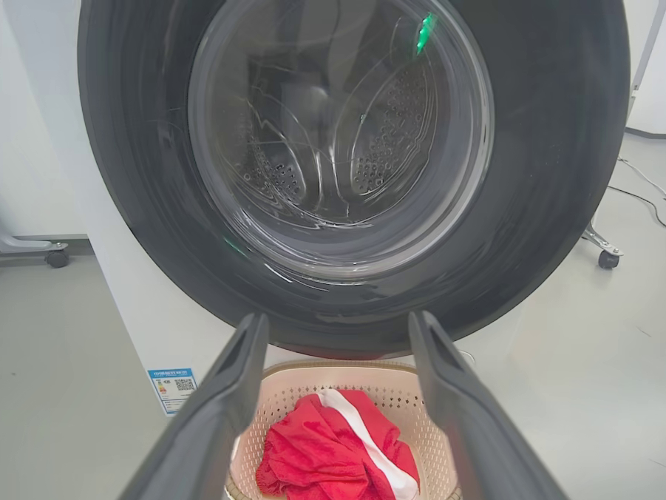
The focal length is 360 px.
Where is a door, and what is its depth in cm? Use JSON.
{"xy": [554, 186], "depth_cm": 30.8}
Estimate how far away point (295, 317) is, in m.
0.45
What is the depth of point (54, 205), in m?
1.04
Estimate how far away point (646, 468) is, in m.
0.54
